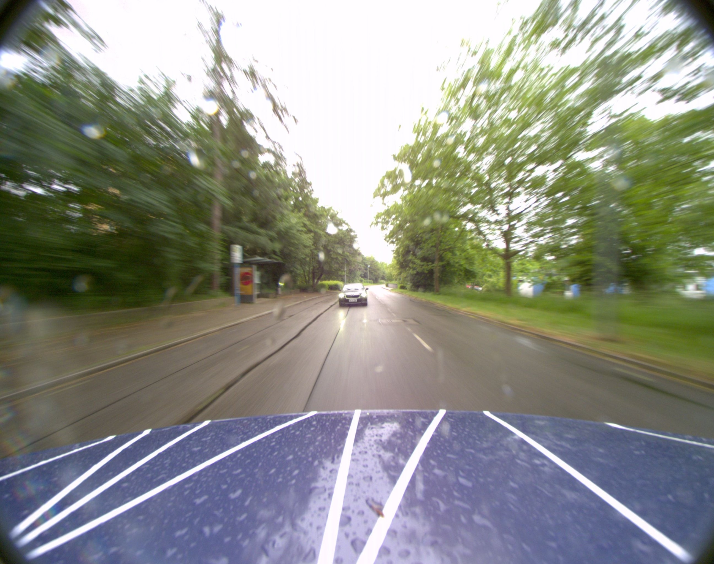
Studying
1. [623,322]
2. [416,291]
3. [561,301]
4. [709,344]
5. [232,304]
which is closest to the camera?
[709,344]

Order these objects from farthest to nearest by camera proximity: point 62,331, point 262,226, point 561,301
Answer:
point 262,226 > point 561,301 > point 62,331

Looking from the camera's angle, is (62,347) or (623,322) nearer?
(62,347)

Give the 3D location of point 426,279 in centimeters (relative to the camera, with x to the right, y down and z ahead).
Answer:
(883, -75, 3248)

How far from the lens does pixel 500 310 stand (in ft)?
39.6

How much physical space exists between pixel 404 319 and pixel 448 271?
2563cm

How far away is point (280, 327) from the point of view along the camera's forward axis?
9.43m

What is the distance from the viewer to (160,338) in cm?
691

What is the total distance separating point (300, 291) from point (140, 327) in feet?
72.0

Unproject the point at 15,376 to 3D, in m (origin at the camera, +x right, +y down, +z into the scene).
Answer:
(-5.67, 1.51, 4.14)

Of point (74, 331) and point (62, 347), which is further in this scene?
point (74, 331)

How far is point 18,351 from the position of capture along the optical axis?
17.5 feet

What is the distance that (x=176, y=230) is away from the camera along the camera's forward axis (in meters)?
7.71

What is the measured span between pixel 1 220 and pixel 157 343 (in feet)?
15.8

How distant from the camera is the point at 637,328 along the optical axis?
7170 millimetres

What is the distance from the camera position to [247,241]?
13.0 metres

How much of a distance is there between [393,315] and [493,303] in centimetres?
610

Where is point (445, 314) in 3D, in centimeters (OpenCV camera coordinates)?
(442, 150, 1270)

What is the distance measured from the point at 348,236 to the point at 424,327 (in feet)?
84.1

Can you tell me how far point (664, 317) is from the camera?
7.30 meters

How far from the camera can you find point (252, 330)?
344 inches

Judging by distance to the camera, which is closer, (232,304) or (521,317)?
(521,317)

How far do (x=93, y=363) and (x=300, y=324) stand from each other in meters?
5.88
